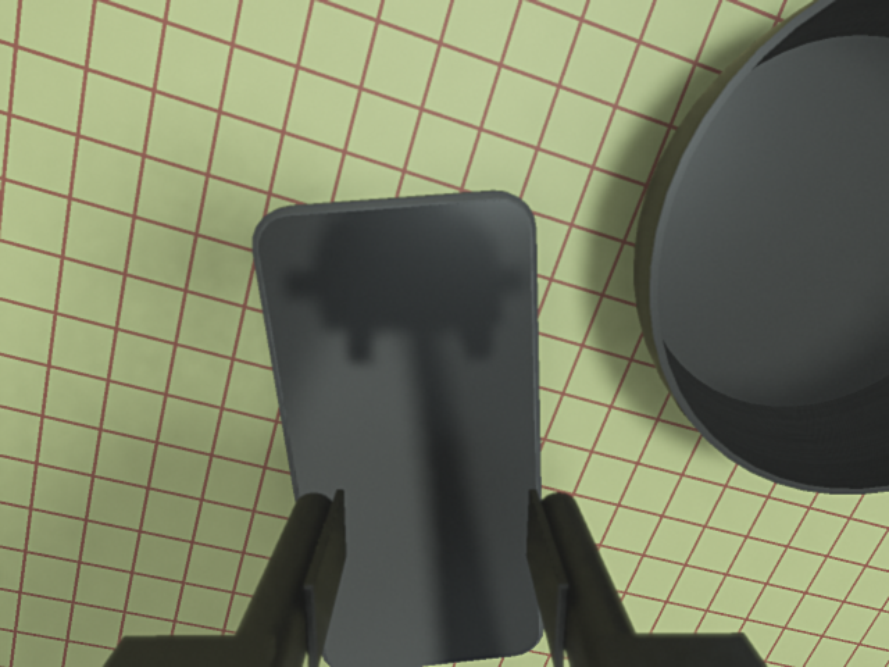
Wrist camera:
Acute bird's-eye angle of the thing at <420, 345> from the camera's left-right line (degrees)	86
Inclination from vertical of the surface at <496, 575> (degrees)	90
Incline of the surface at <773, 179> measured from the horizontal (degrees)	0
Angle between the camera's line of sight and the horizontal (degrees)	72
